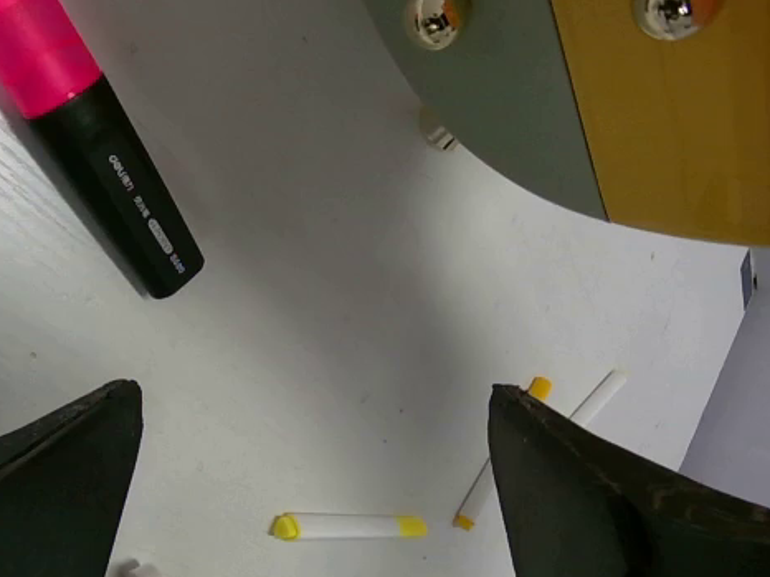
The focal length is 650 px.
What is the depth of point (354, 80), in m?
0.278
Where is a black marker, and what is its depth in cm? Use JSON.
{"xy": [14, 19], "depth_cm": 16.9}
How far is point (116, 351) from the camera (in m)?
0.230
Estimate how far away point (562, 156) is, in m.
0.246
